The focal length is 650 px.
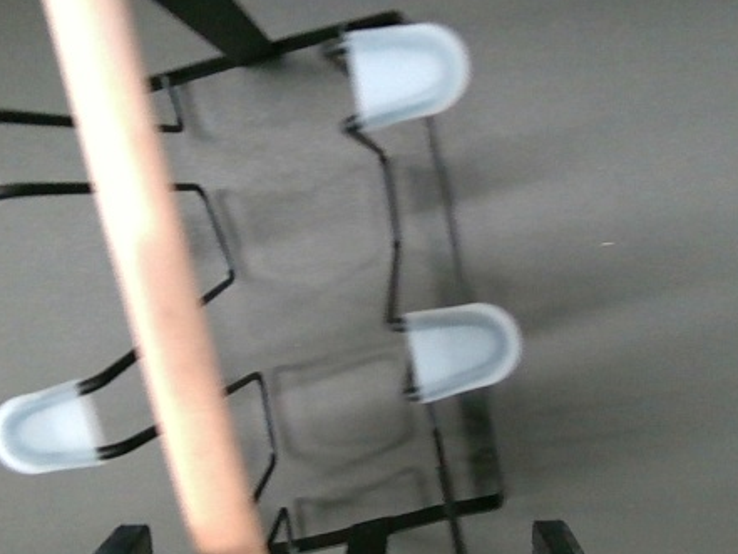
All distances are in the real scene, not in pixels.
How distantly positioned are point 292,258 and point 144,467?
12.9 centimetres

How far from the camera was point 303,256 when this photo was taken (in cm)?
30.4

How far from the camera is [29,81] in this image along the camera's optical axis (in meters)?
0.304

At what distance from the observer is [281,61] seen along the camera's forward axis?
0.296 metres

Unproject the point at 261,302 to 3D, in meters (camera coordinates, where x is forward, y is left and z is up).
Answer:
(0.307, 0.050, -0.012)

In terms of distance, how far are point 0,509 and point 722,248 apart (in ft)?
1.227

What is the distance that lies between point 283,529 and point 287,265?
13.2cm

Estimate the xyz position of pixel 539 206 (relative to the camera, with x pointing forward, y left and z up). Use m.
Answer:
(0.294, -0.077, 0.031)

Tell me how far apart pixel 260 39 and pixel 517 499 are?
237 millimetres

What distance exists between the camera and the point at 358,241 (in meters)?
0.301

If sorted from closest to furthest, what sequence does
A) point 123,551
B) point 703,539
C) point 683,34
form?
point 123,551 → point 683,34 → point 703,539

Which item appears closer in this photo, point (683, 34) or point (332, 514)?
point (683, 34)

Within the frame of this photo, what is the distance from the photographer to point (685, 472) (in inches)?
11.88

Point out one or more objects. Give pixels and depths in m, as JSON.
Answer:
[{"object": "rod", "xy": [156, 313], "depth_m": 0.123}]

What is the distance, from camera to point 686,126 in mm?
287

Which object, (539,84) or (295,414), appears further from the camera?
(295,414)

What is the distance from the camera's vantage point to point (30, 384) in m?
0.318

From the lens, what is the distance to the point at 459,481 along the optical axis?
30.9cm
